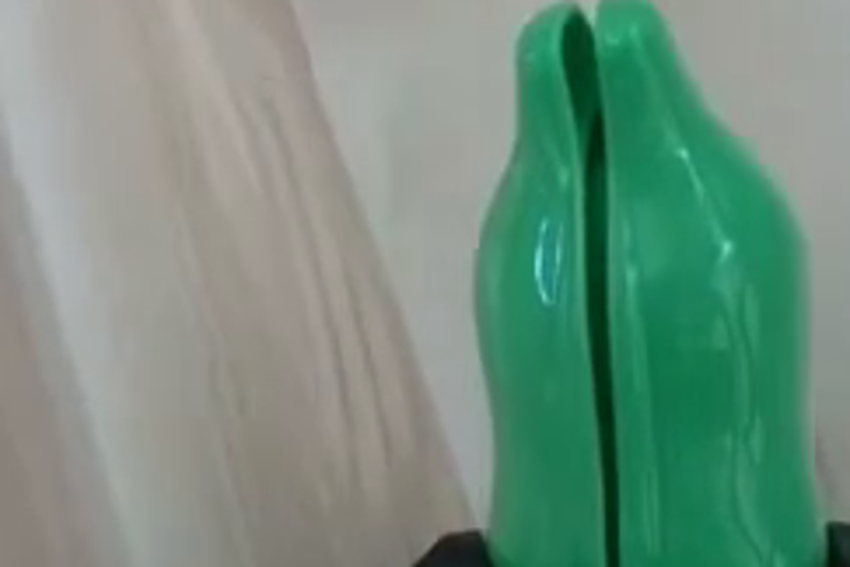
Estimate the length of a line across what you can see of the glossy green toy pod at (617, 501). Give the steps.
Real span ≈ 2.7 cm
Opposite edges: (496, 505), (818, 497)
Span in the image = sqrt((818 - 496)^2 + (505 - 497)^2) = 322 px
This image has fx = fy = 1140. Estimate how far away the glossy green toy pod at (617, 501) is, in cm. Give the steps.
Depth = focal length * real span / span in the image = 1140 * 2.7 / 322 = 9.6 cm
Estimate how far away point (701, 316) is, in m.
0.089
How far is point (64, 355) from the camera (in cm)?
15.4
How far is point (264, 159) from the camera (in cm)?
16.0
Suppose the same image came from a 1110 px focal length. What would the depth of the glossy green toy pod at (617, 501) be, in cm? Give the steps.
Depth = focal length * real span / span in the image = 1110 * 2.7 / 322 = 9.3 cm
